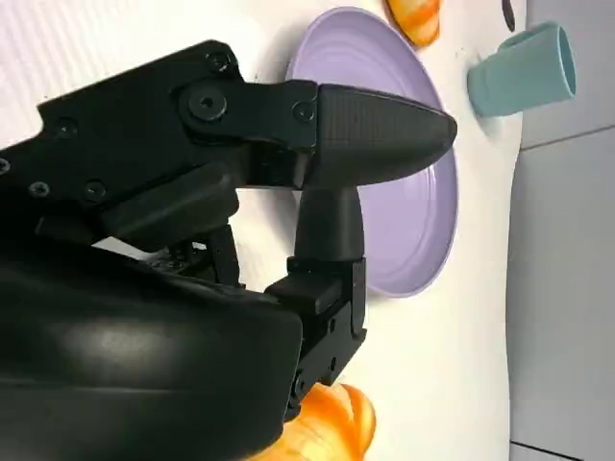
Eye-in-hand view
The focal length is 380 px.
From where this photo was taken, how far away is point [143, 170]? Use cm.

7.1 cm

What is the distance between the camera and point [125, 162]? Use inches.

2.8 in

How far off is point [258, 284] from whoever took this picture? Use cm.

21.1 cm

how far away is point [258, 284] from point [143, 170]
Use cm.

14.7 cm

